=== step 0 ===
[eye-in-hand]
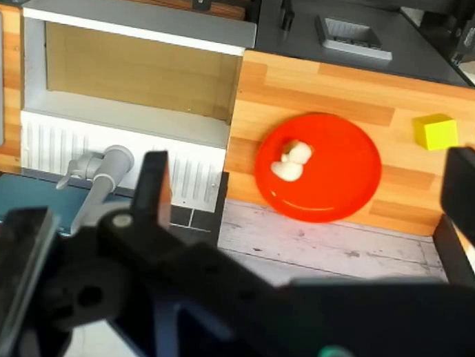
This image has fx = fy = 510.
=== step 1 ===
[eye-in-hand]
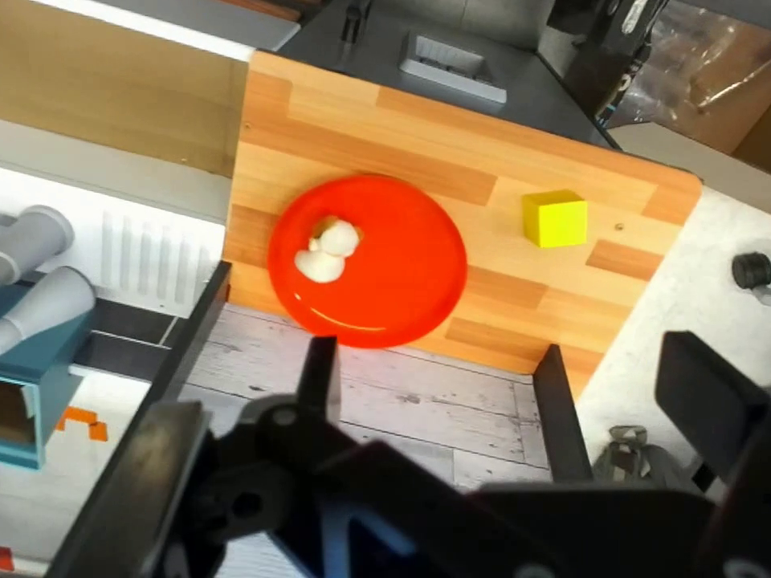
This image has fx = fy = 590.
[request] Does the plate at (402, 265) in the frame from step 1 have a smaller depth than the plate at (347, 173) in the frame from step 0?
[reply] Yes.
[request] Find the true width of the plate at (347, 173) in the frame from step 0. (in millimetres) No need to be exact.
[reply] 190 mm.
